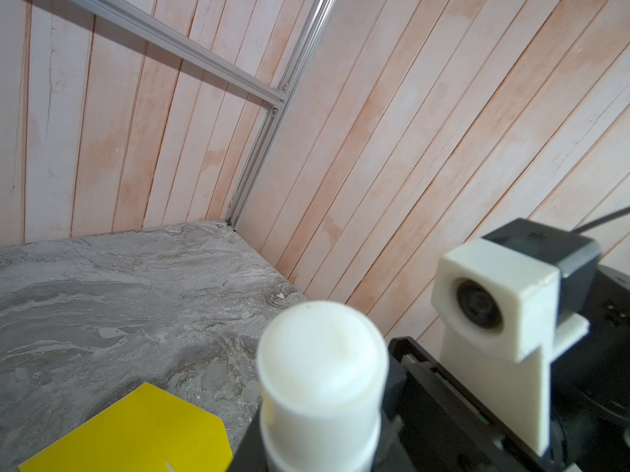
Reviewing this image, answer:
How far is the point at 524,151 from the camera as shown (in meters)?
0.560

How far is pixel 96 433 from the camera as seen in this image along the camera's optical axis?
305mm

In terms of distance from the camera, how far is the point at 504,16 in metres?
0.548

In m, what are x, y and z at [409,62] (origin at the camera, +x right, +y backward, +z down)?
(0.221, -0.629, -0.379)

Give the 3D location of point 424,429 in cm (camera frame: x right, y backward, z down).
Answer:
(5.1, -12.2, 8.5)

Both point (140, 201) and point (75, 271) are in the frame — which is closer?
point (75, 271)

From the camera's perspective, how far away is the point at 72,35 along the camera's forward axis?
0.380 meters

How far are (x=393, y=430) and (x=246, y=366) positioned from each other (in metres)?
0.460

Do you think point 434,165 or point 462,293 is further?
point 434,165

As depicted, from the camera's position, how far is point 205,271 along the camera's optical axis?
0.610 m

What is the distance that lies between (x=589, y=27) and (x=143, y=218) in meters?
0.977

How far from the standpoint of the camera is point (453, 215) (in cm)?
63.3

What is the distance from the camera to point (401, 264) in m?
0.695

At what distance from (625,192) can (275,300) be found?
2.438 ft

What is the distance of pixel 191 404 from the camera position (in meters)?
0.375

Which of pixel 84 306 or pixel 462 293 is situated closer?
pixel 462 293

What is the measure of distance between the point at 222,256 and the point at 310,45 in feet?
1.832
